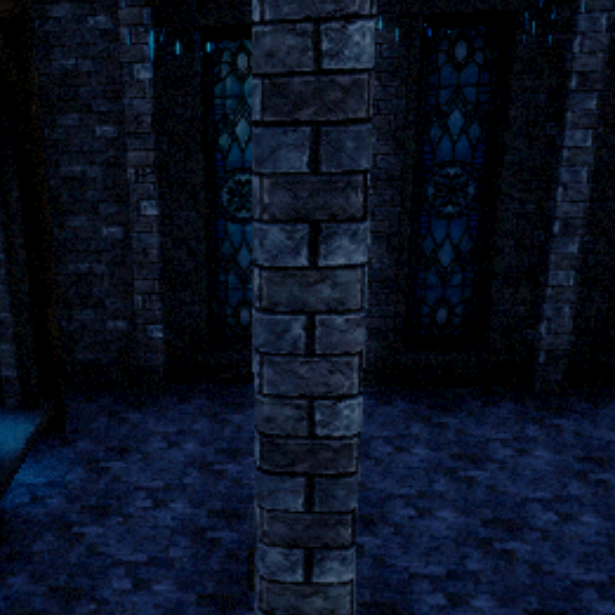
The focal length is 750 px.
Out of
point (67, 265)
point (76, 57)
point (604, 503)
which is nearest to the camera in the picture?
point (604, 503)

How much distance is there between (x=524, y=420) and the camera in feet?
37.3

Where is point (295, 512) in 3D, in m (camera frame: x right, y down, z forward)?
(-0.08, 1.00, 3.73)

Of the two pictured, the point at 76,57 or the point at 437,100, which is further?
the point at 437,100

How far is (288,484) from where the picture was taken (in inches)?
145

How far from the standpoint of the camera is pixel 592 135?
1118cm

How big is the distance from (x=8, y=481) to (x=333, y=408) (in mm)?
5878

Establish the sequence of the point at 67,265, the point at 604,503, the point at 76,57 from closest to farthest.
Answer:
the point at 604,503 < the point at 76,57 < the point at 67,265

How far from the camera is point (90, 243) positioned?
440 inches

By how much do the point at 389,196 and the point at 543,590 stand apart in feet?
19.0

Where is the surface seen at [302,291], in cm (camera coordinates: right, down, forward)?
(-4, -7, 341)

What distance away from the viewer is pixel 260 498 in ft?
12.3

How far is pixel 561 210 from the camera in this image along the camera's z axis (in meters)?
11.5

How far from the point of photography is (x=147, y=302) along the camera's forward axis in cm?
1145

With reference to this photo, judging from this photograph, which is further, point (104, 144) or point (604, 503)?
point (104, 144)

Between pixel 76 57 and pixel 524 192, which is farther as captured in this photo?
pixel 524 192

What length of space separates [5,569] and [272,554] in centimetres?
482

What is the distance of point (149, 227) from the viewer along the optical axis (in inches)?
437

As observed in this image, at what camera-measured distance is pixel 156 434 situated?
10410 mm

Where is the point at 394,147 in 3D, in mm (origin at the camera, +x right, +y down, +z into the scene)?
(1136, -2280, 11299)

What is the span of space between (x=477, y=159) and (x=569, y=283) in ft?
7.24

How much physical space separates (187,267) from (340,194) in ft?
28.0

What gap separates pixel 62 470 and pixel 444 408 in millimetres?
5601
